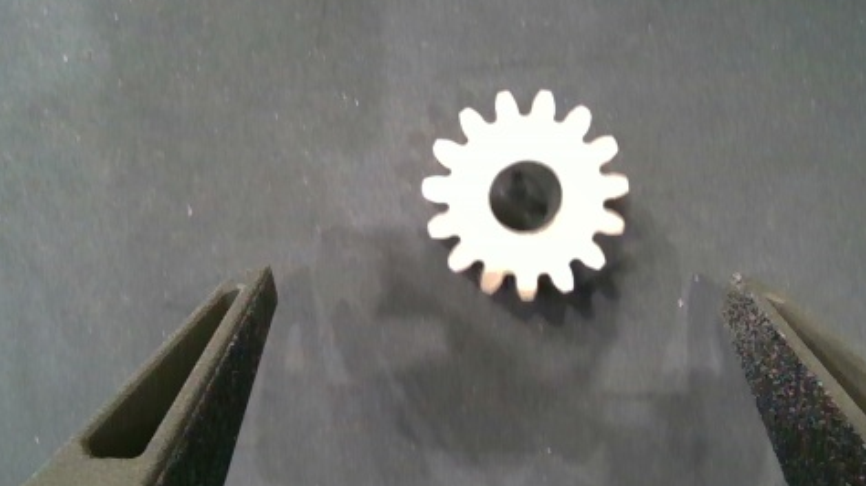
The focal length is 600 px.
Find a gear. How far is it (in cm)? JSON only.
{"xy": [512, 141], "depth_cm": 12.2}
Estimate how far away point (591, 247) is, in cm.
12.3
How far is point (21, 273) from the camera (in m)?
0.15
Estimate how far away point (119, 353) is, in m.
0.15
